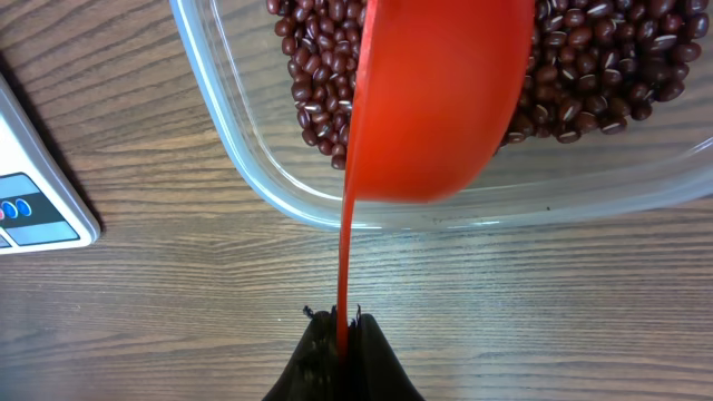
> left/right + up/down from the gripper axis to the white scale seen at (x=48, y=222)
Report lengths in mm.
Go 212 millimetres to the left and 46 millimetres down.
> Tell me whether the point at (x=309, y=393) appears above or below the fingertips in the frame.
In the frame, the point at (x=309, y=393) is below the fingertips.
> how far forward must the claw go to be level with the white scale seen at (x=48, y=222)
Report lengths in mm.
Close to 145 millimetres.
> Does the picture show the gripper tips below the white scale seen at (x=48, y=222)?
Yes.
